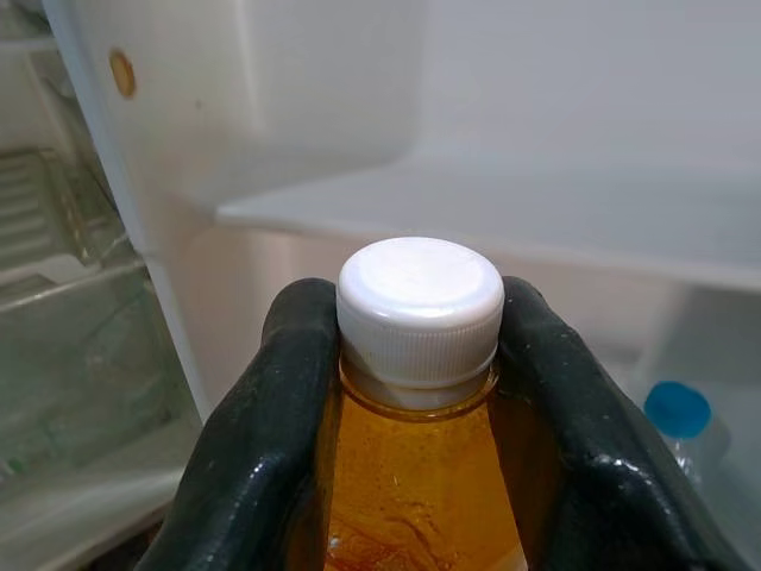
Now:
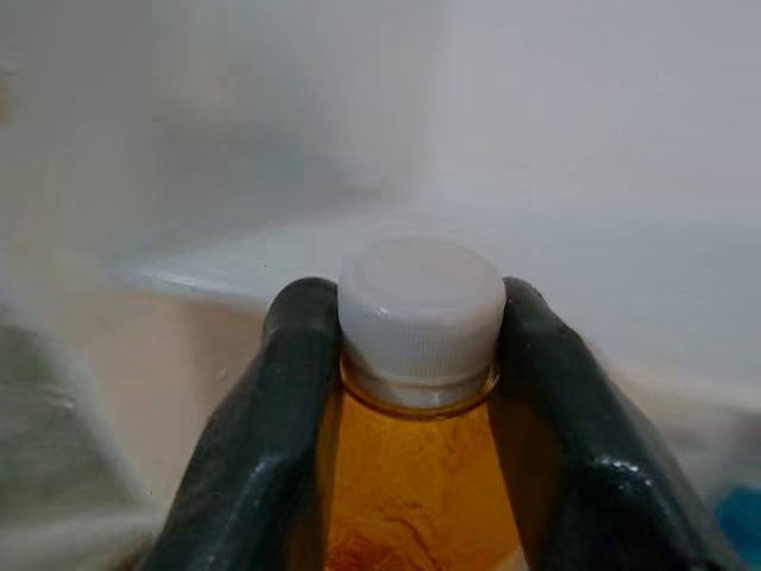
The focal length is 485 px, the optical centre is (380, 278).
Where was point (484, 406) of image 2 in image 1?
on the gripper
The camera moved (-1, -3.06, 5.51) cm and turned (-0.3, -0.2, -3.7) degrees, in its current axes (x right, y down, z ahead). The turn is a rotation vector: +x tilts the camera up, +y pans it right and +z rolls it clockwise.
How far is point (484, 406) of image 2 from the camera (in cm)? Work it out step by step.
Match in image 1: it moves with the camera, so can't triangulate
Estimated depth: about 8.1 cm
